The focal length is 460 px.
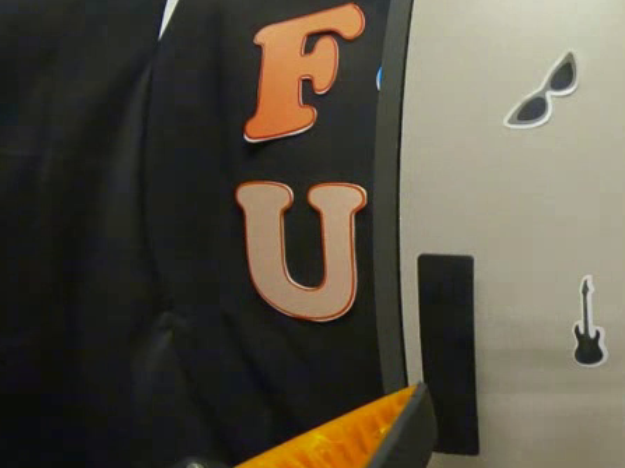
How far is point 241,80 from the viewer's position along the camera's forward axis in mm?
1105

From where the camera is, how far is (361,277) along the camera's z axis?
3.060ft

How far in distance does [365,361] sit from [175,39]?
112.8 centimetres

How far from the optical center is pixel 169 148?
1.227 metres

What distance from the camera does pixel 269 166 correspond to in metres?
1.063

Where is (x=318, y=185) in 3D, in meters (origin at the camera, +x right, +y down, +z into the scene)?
(0.010, -0.116, 0.982)

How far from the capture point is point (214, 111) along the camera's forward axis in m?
1.161

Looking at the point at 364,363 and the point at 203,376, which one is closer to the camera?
the point at 364,363

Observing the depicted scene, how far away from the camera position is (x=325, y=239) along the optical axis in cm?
97.1

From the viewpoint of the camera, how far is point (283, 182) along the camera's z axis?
3.410 ft

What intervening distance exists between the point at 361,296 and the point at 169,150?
2.316 feet

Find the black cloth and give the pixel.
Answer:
(42, 239)

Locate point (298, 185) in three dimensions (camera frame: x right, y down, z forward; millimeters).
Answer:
(-33, -119, 1017)

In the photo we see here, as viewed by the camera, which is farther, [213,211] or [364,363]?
[213,211]

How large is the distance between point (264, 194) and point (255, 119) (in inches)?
8.07

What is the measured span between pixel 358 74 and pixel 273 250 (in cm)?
47.7

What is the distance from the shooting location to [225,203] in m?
1.145
